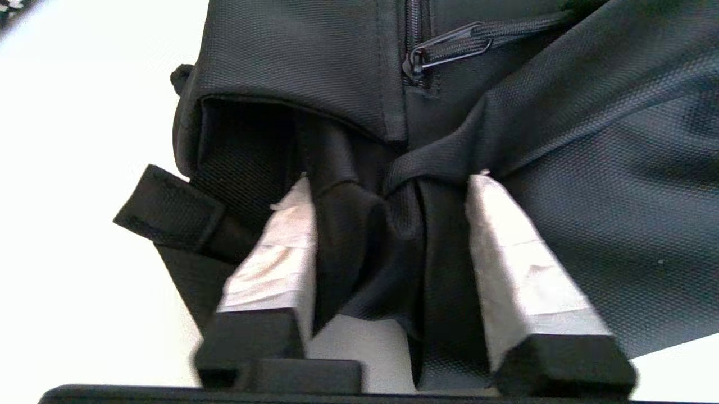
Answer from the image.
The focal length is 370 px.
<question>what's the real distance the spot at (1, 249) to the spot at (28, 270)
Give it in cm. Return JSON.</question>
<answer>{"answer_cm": 3.2}</answer>
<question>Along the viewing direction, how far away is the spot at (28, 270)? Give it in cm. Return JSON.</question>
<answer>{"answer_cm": 31.2}</answer>
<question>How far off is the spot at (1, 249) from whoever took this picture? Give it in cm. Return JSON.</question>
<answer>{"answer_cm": 28.8}</answer>
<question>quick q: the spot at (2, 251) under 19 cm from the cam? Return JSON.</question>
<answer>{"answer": false}</answer>
